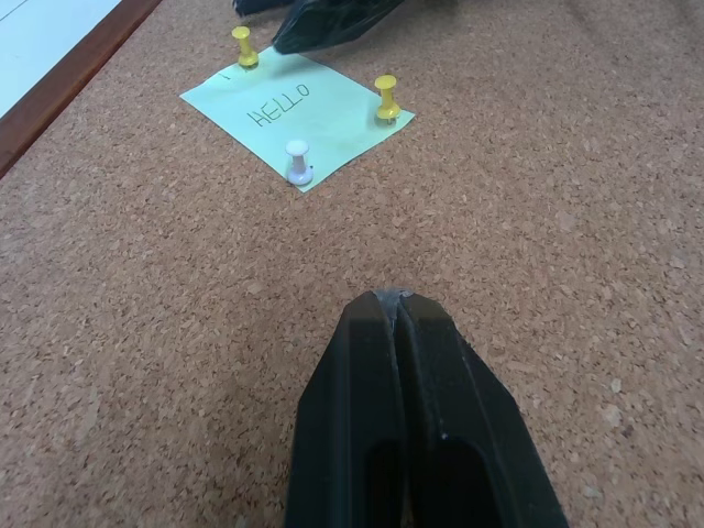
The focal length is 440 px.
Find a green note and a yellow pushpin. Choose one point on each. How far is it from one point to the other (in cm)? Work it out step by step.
Green note: at (292, 98), depth ≈ 16.2 cm
Yellow pushpin: at (248, 59), depth ≈ 17.2 cm
Gap across the image ≈ 2.8 cm
Depth gap = 17.2 − 16.2 = 1.0 cm
Total distance = √(gap across the image² + depth gap²) = √(2.8² + 1.0²) = 3.0 cm
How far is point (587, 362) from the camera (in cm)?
9.9
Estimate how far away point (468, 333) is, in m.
0.104
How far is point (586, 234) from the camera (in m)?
0.119
